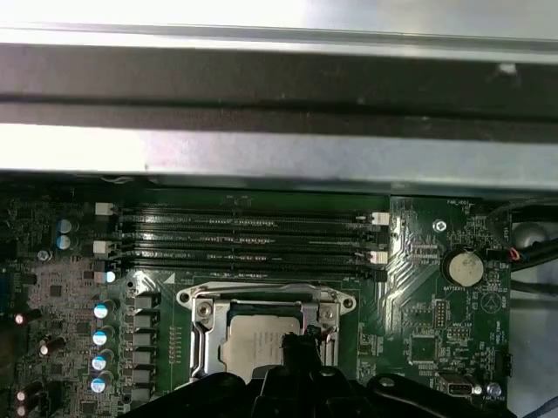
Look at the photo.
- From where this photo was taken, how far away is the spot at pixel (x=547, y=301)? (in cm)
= 21.9
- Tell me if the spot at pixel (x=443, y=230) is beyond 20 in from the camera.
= no
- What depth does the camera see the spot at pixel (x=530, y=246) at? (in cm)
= 21.5
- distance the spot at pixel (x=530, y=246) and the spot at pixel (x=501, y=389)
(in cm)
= 8.9
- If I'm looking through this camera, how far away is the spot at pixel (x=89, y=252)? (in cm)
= 20.1
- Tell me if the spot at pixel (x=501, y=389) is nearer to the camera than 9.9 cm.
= no
